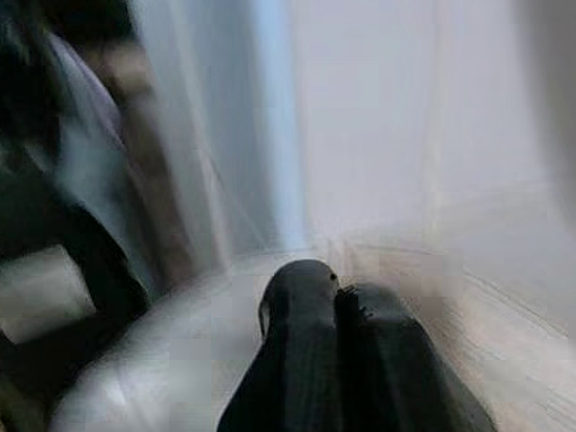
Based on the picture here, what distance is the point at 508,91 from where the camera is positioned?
0.210 meters

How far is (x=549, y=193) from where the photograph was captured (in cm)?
23.9

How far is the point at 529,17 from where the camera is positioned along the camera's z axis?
198 millimetres

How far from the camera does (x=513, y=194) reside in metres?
0.231

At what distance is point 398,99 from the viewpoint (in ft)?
0.642

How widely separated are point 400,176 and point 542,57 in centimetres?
7.1

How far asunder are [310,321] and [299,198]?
0.127 metres

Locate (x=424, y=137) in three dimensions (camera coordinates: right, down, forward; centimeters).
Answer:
(5.3, -3.0, 20.6)

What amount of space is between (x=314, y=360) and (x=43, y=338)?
16.20 inches

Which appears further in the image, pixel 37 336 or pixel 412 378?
pixel 37 336

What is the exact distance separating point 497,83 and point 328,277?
0.150 metres

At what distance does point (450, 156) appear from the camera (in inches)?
8.41

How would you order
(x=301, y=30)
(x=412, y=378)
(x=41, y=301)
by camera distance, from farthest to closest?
(x=41, y=301) → (x=301, y=30) → (x=412, y=378)

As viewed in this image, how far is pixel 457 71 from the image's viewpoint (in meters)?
0.198

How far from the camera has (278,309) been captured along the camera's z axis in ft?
0.261

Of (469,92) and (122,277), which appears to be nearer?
(469,92)

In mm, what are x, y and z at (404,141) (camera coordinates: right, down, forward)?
(44, -28, 204)

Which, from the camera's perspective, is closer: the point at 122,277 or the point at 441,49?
the point at 441,49

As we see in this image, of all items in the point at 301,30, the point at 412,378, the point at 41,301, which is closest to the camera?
the point at 412,378

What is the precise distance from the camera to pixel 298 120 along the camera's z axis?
188mm

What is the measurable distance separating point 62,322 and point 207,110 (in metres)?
0.230

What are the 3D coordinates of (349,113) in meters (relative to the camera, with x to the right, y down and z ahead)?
(0.022, -0.036, 0.193)

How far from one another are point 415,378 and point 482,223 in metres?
0.180
